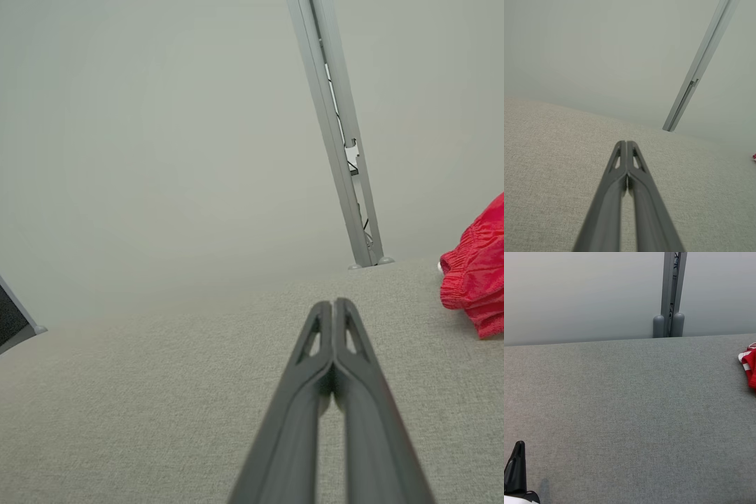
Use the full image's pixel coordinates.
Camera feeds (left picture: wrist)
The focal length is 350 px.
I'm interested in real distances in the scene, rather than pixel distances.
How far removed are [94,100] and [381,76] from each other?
57.3 centimetres

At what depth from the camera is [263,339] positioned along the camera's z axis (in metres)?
0.359

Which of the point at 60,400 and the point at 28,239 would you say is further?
the point at 28,239

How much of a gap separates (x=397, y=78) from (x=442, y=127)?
0.397ft

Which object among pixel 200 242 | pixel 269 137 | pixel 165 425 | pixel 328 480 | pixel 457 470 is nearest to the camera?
pixel 457 470

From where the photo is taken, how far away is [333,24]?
0.608 meters

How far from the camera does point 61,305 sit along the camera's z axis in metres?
1.085

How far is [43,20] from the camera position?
75.4 centimetres

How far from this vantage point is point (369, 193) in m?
0.699

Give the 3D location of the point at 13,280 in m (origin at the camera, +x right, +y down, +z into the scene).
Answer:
(-0.650, 0.083, 1.092)

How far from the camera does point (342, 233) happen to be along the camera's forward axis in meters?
0.744

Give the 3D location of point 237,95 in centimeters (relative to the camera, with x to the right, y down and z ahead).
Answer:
(-2.4, -30.0, 70.2)

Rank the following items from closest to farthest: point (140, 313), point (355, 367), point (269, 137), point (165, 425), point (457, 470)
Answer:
point (355, 367) → point (457, 470) → point (165, 425) → point (140, 313) → point (269, 137)

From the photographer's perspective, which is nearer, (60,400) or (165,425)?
(165,425)

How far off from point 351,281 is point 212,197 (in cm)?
45.7

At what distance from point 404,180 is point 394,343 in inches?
19.24

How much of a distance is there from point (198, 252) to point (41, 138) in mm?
407

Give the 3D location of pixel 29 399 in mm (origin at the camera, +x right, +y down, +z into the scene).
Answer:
(-248, 169, 429)

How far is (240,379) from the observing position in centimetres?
31.1

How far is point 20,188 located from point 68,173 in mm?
145

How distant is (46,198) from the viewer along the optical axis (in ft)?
3.063

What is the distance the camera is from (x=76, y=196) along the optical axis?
0.905 metres

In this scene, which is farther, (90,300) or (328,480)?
(90,300)
